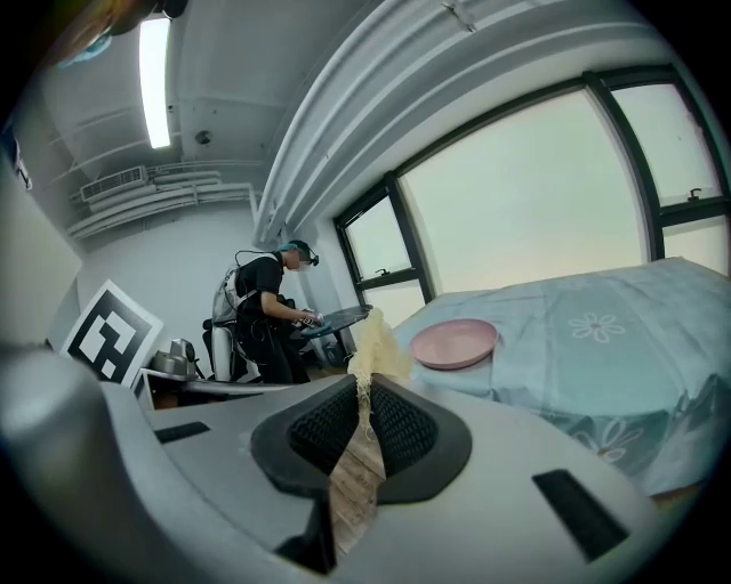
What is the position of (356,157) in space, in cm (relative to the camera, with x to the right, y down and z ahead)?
(-6.1, -102.1, 114.6)

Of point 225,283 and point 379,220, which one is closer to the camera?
point 225,283

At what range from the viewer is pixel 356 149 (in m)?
1.12

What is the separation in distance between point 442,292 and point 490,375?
46.30 inches

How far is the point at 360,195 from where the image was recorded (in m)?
1.61

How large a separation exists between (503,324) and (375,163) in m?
1.27

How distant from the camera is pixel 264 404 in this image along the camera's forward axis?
0.06m

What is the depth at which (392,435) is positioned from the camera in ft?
0.25

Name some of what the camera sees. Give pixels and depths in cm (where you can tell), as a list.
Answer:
- plate [455, 340]: 47.1 cm
- sponge [376, 342]

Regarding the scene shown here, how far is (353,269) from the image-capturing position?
6.715 feet

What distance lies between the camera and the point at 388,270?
1731 mm

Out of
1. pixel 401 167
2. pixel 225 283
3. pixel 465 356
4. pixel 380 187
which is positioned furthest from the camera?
pixel 380 187

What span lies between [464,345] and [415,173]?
1.35m

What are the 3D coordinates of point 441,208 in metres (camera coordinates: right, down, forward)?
(0.575, -0.612, 1.162)

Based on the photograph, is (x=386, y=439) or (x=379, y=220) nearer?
(x=386, y=439)

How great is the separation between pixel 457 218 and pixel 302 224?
182.4cm

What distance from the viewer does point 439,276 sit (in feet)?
4.46

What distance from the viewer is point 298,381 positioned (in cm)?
129.3
